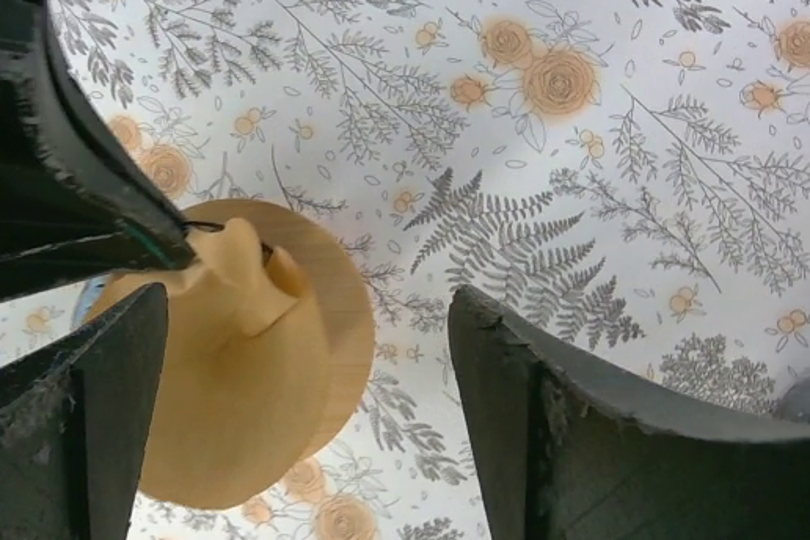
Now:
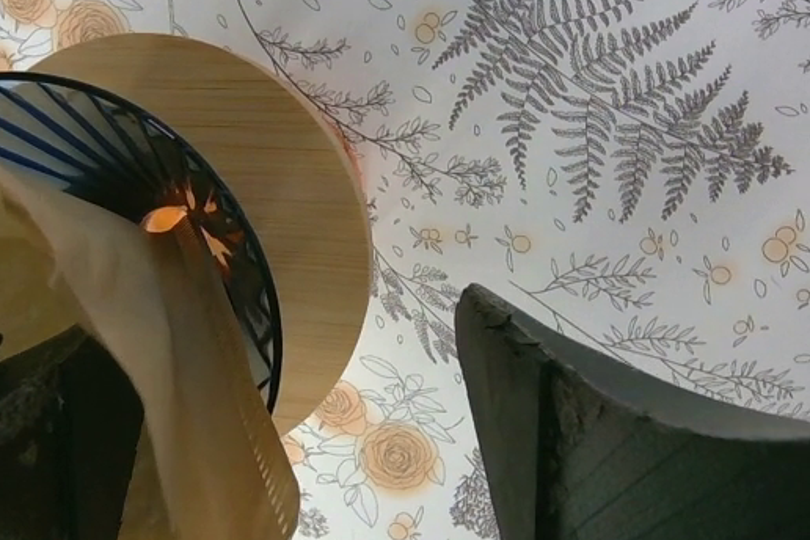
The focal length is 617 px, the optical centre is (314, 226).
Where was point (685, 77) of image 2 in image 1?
[575, 260]
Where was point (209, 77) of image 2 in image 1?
[266, 227]
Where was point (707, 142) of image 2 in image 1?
[588, 307]
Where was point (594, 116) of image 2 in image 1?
[512, 279]
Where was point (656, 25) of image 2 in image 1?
[557, 223]
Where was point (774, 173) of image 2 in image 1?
[633, 335]
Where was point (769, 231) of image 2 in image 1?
hidden
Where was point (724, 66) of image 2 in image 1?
[601, 257]
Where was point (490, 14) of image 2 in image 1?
[446, 199]
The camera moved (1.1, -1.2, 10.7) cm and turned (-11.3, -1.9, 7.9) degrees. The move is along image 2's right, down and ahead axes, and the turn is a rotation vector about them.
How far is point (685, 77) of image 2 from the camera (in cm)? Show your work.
In image 1: (575, 260)
Lens distortion: small
Without the rotation = (575, 260) rotated by (11.3, 1.9, -7.9) degrees = (597, 99)
Disparity in x = 597 − 685 = -88 px
Pixels from centre = 597 − 314 = 283 px
Depth = (focal length × move right − pixels from centre × move ahead) ÷ disparity = (617 × 1.1 − 283 × 10.7) ÷ (-88) = (678.7 − 3028.1) ÷ (-88) = -2349.4 ÷ (-88) = 26.7 cm
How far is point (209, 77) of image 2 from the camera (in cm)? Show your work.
In image 1: (266, 227)
Lens distortion: small
Without the rotation = (266, 227) rotated by (11.3, 1.9, -7.9) degrees = (278, 110)
Disparity in x = 278 − 209 = 69 px
Pixels from centre = 278 − 314 = -36 px
Depth = (focal length × move right − pixels from centre × move ahead) ÷ disparity = (617 × 1.1 − (-36) × 10.7) ÷ 69 = (678.7 − (-385.2)) ÷ 69 = 1063.9 ÷ 69 = 15.4 cm
